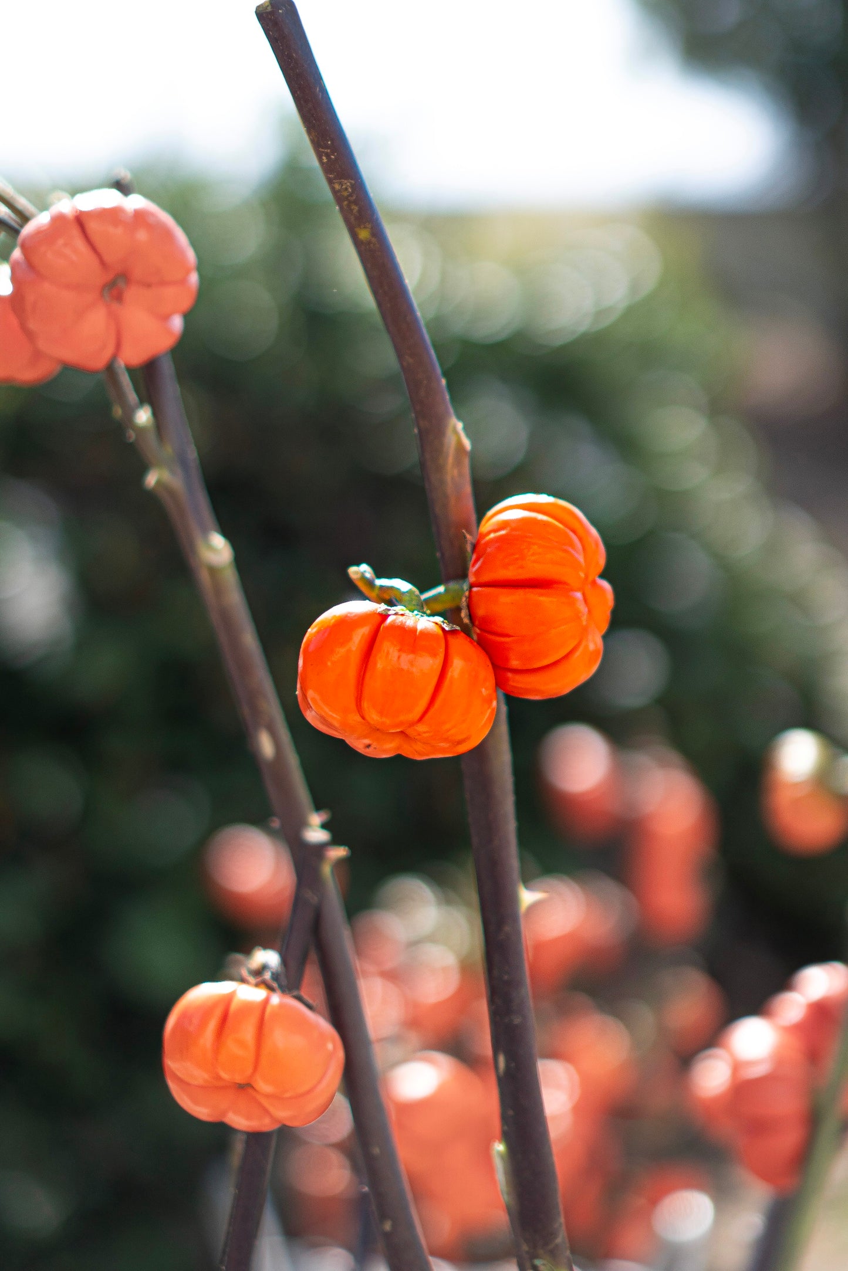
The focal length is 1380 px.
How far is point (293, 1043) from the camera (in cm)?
35.9
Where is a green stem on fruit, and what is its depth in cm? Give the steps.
Position in the image: (385, 589)
Edges: (347, 571), (424, 606)
Span in the image = sqrt((424 - 347)^2 + (606 - 571)^2) = 85 px
Real span ≈ 2.1 cm
Distance from the camera = focal length * real span / span in the image = 1380 * 2.1 / 85 = 34.1 cm
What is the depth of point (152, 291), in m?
0.379
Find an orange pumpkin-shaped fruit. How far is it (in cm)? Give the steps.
Position in the image: (539, 594)
Edges: (531, 495), (547, 695)
Span in the image = sqrt((547 - 531)^2 + (695 - 495)^2) = 201 px
Real span ≈ 4.9 cm
Distance from the camera = focal length * real span / span in the image = 1380 * 4.9 / 201 = 33.6 cm
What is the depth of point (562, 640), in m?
0.332
